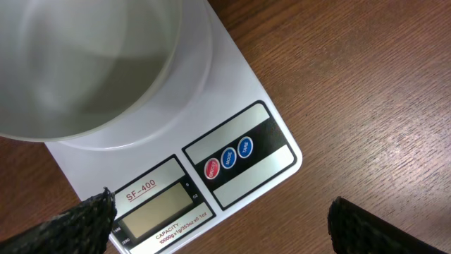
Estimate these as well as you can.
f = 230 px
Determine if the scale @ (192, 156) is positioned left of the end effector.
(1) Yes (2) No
(1) Yes
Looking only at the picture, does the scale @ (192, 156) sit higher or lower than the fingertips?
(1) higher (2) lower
(1) higher
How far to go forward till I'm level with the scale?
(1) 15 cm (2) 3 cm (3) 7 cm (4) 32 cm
(3) 7 cm
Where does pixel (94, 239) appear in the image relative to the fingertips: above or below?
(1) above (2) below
(2) below
